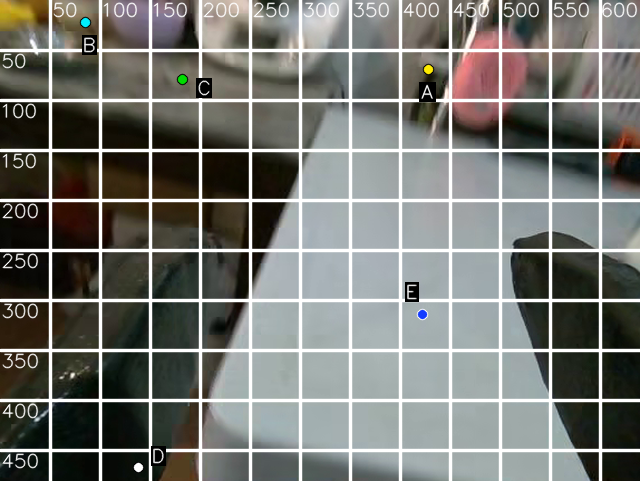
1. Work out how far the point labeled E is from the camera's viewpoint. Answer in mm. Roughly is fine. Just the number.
274
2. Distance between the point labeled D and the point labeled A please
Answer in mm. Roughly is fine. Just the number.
1007
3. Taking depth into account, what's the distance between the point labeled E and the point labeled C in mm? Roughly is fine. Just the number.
633
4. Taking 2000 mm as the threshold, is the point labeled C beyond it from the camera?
no
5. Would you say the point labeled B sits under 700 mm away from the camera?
no
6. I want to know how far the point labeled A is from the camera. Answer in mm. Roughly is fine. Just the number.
955
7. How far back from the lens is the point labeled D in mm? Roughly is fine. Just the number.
68
